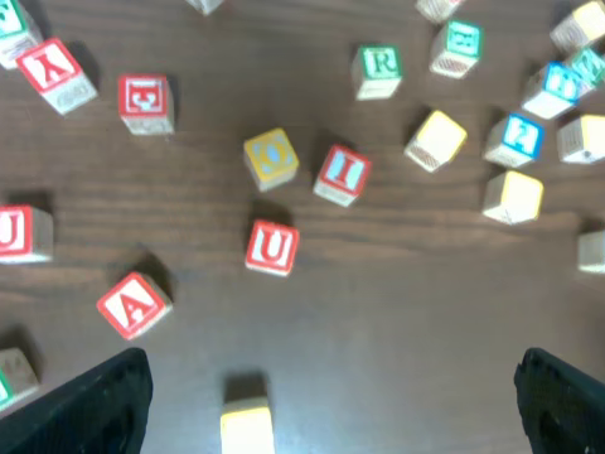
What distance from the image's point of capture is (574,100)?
0.324 m

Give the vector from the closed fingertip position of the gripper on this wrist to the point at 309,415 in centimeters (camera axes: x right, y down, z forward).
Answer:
(0.0, 9.8, 19.1)

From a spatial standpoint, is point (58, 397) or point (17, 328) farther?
point (17, 328)

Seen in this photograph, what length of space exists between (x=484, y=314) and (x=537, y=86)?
0.199 m

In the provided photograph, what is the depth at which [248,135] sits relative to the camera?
316 millimetres

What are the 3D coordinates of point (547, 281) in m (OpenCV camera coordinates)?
(0.204, 0.046, 0.325)

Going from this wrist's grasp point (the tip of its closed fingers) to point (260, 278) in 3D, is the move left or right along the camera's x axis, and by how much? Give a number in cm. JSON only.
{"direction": "left", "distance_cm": 3.5}

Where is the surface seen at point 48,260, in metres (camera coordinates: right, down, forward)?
(-0.168, 0.022, 0.283)

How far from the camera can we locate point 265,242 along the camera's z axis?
27.2cm

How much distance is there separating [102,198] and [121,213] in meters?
0.017

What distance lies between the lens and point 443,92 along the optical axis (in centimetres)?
34.4

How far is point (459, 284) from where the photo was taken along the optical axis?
316 mm

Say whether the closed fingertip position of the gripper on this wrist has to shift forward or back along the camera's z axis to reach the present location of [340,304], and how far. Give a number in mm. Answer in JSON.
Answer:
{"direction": "forward", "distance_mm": 207}

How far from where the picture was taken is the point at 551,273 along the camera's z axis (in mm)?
327

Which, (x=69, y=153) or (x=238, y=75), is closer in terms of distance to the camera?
(x=69, y=153)

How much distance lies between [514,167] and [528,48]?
12.1cm

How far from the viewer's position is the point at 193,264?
0.965 ft

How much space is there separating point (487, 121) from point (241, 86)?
210mm

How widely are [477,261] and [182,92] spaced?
265mm

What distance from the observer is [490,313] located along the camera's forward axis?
31.5 cm

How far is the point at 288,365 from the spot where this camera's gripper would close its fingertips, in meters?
0.205

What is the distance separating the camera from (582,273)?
0.330m

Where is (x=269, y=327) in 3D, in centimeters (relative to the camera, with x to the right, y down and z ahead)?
(-2.3, 7.1, 29.3)

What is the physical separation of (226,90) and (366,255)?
6.55 inches

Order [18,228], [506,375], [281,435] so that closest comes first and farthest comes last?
[18,228]
[281,435]
[506,375]

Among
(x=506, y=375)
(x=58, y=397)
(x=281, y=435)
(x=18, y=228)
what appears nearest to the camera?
(x=58, y=397)
